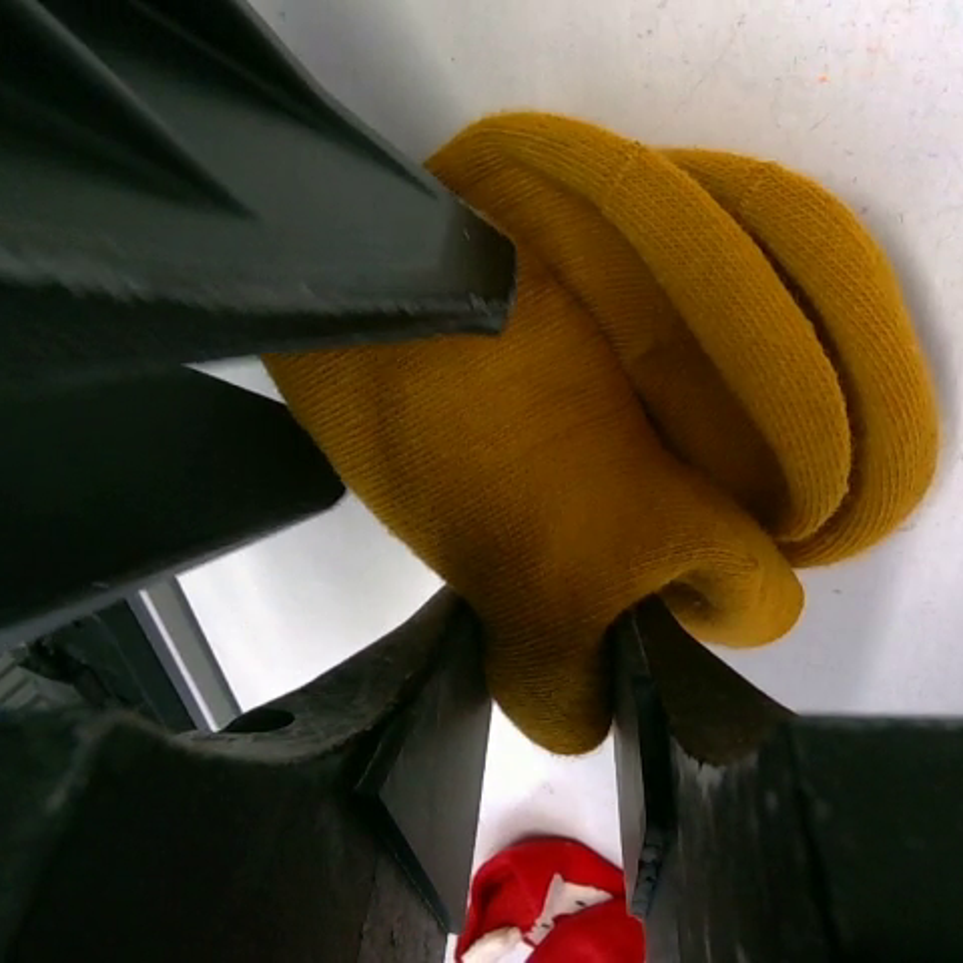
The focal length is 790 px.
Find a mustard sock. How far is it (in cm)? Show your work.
Position in the image: (604, 462)
Endpoints: (452, 139), (794, 625)
Size in pixels = sqrt((794 - 452)^2 + (625 - 139)^2) = 594 px
True size ≈ 9.7 cm
Distance from the camera = focal length * true size / size in pixels = 790 * 9.7 / 594 = 12.9 cm
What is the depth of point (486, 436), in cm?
11.0
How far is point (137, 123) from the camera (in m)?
0.06
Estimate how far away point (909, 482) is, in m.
0.12
